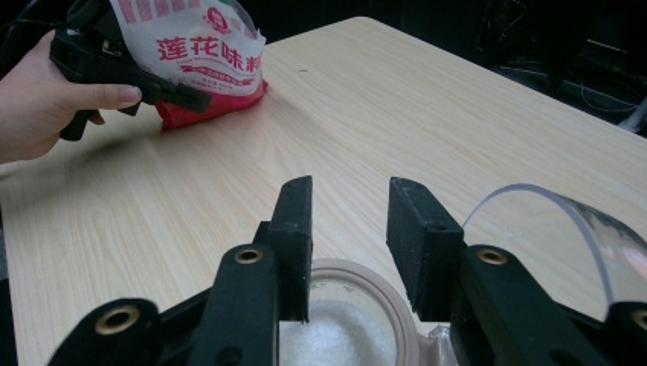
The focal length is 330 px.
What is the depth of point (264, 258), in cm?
6.9
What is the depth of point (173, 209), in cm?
31.4
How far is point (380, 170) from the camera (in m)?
0.35
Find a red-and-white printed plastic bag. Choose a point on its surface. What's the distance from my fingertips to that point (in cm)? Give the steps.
Where the fingertips would meet: at (349, 202), depth ~ 11.2 cm
Red-and-white printed plastic bag: at (194, 40), depth ~ 30.8 cm
Forward = object depth - fingertip depth = 30.8 - 11.2 = 19.6 cm
Right of the fingertips ~ -12.9 cm
Down from the fingertips ~ -14.0 cm
Total distance = sqrt(forward**2 + right**2 + down**2) = sqrt(19.6**2 + (-12.9)**2 + (-14.0)**2) = 27.3 cm
